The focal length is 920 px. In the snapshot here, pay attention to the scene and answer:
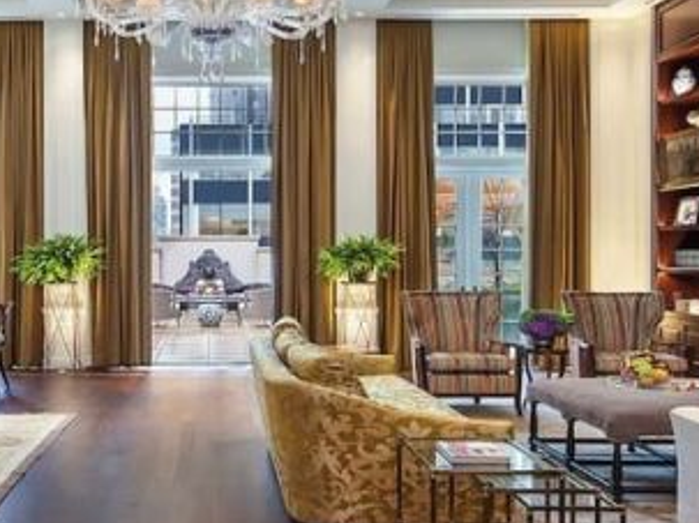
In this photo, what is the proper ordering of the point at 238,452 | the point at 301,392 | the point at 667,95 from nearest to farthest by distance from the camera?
the point at 301,392 → the point at 238,452 → the point at 667,95

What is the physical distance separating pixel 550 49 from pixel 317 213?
3080 mm

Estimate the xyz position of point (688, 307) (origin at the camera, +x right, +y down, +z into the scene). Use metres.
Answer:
(3.15, 0.44, 9.32)

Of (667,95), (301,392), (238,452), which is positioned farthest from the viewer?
(667,95)

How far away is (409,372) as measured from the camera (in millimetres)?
10205

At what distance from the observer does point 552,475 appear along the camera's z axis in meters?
3.52

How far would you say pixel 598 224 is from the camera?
10620mm

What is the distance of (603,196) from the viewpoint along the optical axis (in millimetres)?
10621

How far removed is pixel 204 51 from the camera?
633cm

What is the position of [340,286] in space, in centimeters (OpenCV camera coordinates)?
(-13, 27, 986)

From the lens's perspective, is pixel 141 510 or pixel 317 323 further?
pixel 317 323

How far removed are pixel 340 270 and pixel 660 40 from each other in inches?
155

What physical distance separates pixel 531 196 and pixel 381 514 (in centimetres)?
679

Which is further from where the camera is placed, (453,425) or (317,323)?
(317,323)

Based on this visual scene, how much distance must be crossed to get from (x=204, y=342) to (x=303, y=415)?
8.16 metres

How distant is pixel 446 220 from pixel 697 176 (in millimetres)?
2728

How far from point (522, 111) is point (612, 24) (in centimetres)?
129

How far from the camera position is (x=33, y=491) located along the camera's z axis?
4791 mm

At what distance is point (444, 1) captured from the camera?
9.80 meters

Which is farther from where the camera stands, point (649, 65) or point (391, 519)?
point (649, 65)

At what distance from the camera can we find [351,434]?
4.19 m

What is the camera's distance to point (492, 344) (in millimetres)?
8101

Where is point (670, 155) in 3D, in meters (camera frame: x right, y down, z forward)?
(3.07, -1.04, 9.59)
